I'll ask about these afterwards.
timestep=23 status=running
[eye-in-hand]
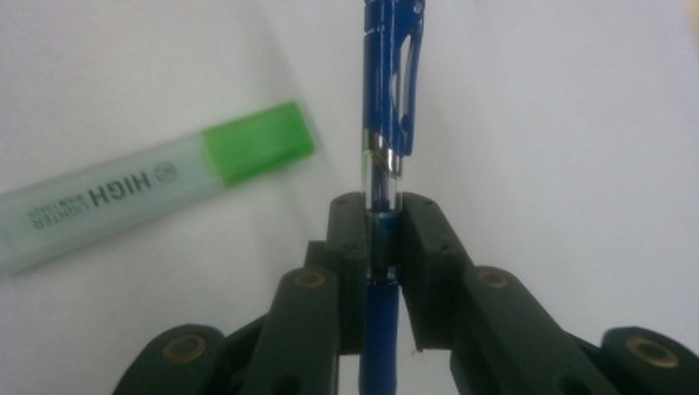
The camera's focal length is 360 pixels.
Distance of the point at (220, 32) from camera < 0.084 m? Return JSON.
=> {"value": false}
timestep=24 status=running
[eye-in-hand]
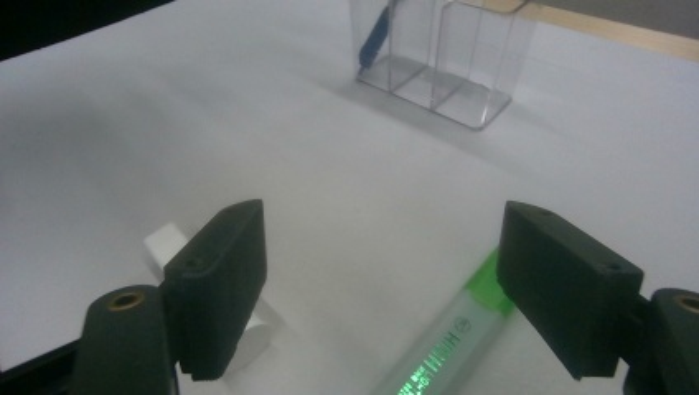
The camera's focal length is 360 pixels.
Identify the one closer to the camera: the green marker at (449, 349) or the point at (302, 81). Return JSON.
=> {"value": "green marker at (449, 349)"}
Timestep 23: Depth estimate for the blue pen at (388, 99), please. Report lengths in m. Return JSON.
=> {"value_m": 0.083}
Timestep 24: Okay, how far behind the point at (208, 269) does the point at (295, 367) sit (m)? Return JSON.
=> {"value_m": 0.100}
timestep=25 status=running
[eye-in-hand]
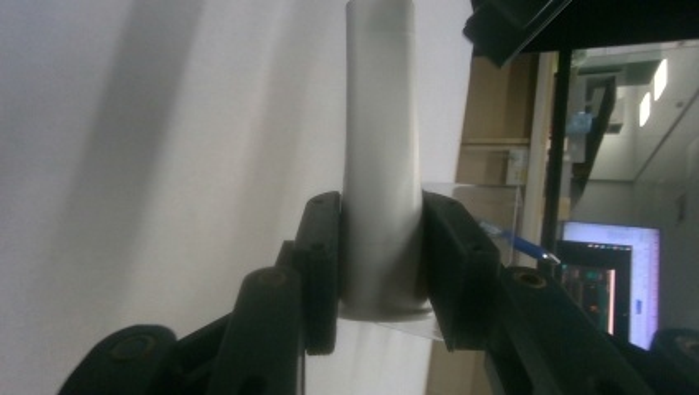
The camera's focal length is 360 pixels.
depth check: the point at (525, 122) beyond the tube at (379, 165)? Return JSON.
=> {"value": true}
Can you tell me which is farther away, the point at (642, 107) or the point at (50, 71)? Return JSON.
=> {"value": "point at (642, 107)"}
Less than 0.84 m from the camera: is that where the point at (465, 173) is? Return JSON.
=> {"value": false}
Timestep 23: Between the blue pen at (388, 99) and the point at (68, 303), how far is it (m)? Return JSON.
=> {"value_m": 0.136}
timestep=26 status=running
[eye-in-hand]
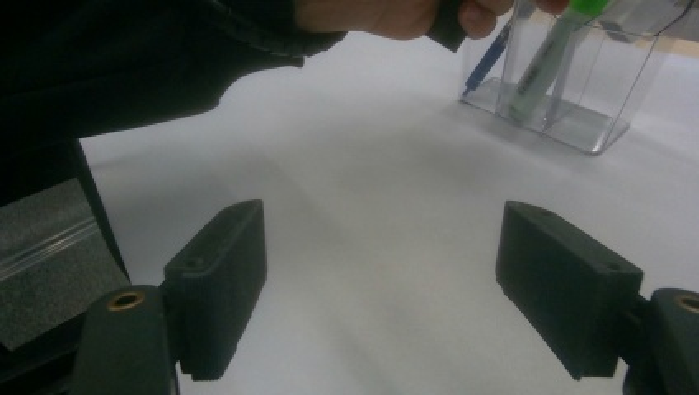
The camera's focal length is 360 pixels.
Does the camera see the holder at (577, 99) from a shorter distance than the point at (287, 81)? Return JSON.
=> {"value": true}
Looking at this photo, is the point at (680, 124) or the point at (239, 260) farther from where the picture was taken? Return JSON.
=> {"value": "point at (680, 124)"}
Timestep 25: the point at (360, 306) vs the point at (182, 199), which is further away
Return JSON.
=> {"value": "point at (182, 199)"}
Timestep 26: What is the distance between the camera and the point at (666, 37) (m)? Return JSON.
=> {"value_m": 0.207}
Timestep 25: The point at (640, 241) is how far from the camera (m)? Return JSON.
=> {"value_m": 3.198}
